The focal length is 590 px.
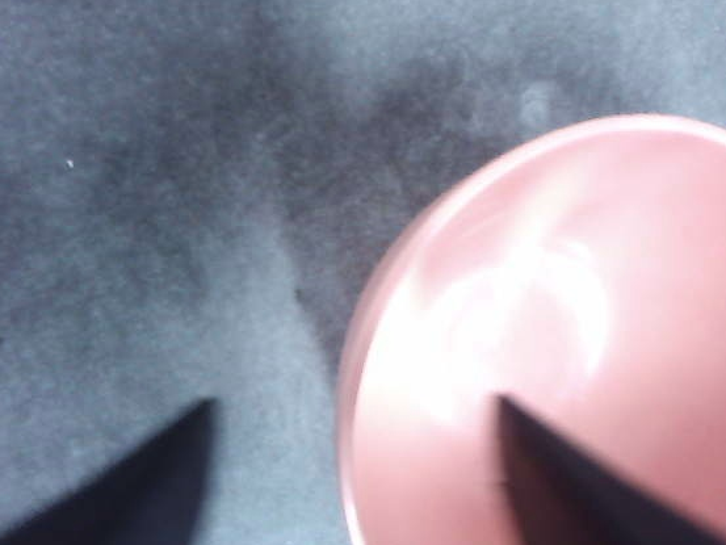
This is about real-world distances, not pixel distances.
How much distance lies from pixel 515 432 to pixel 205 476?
56mm

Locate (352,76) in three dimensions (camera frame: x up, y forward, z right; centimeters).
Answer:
(5.1, 15.5, -0.3)

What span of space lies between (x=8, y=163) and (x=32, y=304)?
34 millimetres

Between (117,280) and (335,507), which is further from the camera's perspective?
(335,507)

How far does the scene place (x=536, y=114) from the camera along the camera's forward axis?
0.553 ft

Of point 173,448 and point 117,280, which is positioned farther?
point 117,280

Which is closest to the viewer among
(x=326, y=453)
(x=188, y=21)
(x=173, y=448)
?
(x=173, y=448)

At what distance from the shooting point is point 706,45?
0.585 feet

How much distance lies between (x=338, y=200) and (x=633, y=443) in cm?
10.4

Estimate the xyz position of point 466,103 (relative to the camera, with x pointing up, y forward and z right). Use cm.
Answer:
(4.6, 16.3, 2.8)

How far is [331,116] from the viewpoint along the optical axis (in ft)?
0.510

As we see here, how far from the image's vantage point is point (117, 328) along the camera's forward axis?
0.490ft

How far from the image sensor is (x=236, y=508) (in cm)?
16.2

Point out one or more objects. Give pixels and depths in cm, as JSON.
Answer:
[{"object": "bowl", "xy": [583, 348], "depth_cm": 17.1}]

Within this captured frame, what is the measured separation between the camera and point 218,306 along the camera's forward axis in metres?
0.154

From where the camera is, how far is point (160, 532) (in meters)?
0.091

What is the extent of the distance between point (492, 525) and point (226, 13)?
0.475 ft

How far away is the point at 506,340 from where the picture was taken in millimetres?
167
